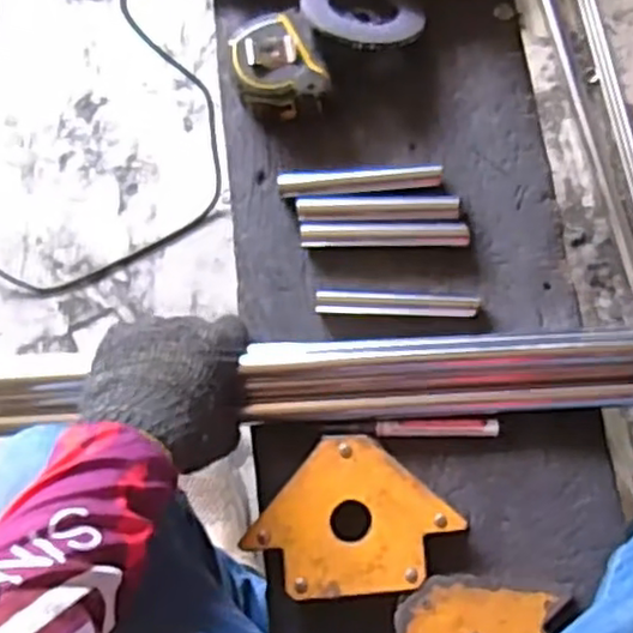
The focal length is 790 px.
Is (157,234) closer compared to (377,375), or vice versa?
(377,375)

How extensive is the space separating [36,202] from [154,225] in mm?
160

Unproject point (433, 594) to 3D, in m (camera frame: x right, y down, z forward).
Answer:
(0.077, 0.181, 0.517)

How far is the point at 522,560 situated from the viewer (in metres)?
0.531

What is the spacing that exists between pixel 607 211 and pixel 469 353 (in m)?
0.509

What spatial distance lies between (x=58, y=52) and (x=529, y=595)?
0.945 meters

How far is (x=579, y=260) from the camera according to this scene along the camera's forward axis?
96.6 centimetres

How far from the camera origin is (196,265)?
102.6 cm

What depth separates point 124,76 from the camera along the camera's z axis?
1.092m

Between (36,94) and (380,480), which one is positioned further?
(36,94)

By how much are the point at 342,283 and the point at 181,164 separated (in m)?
0.532

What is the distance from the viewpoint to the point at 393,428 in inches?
21.82

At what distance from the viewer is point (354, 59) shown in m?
0.635

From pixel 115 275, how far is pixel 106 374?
541 millimetres

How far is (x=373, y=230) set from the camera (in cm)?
58.9

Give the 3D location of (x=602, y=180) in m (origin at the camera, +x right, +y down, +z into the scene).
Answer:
(0.368, -0.175, 0.985)

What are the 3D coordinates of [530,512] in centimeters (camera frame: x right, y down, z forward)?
(14.8, 13.5, 53.8)

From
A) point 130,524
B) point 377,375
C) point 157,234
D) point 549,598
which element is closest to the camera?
point 130,524

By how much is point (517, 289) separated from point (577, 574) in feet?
0.663

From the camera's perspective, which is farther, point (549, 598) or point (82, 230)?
point (82, 230)

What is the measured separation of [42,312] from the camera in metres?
1.036

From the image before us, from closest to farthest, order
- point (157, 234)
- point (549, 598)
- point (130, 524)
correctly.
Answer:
point (130, 524), point (549, 598), point (157, 234)

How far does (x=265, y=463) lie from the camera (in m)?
0.573
